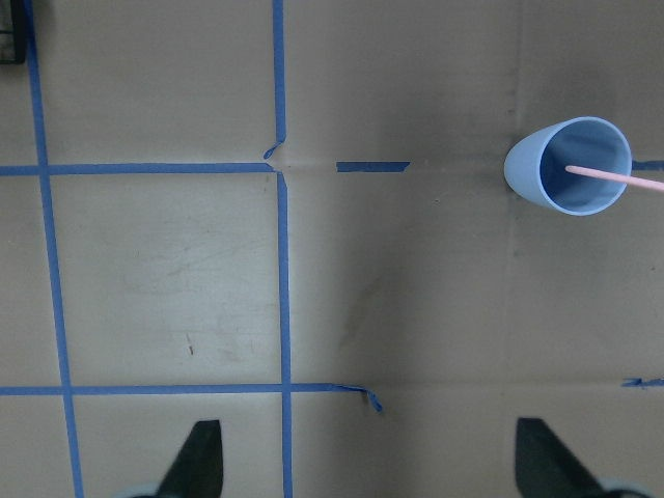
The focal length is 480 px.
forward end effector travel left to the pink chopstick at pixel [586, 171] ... 0.25 meters
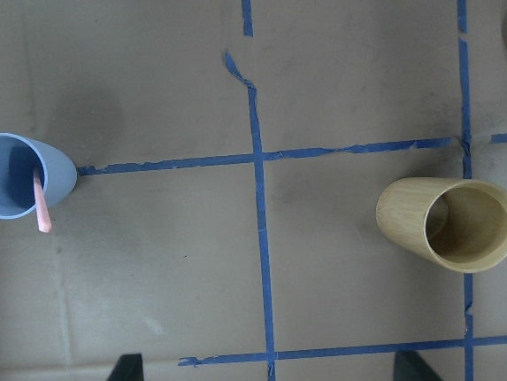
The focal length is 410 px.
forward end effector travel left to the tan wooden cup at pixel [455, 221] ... 0.29 meters
